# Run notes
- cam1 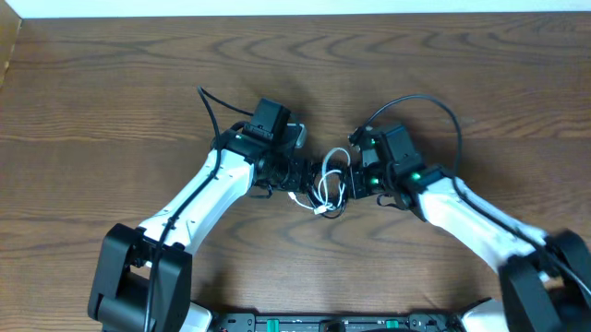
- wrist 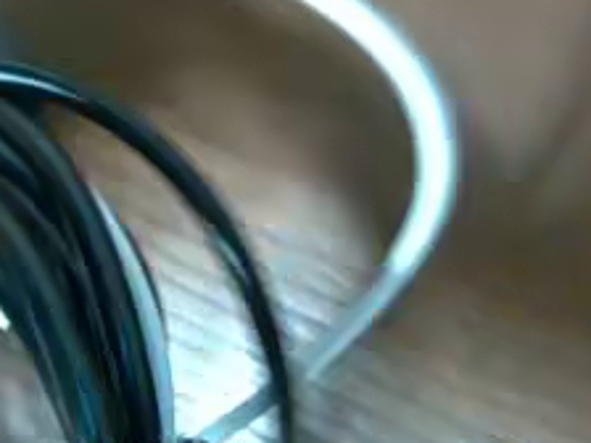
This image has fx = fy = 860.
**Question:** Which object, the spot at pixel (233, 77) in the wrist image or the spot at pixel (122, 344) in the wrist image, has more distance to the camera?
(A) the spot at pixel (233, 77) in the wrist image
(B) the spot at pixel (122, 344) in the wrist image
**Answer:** A

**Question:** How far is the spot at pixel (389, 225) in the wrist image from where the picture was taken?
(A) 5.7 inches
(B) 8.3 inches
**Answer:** A

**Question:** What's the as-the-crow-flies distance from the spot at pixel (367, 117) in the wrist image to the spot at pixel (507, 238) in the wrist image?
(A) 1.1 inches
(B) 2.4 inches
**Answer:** A

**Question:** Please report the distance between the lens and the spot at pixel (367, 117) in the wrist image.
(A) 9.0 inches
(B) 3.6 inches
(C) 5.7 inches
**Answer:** C

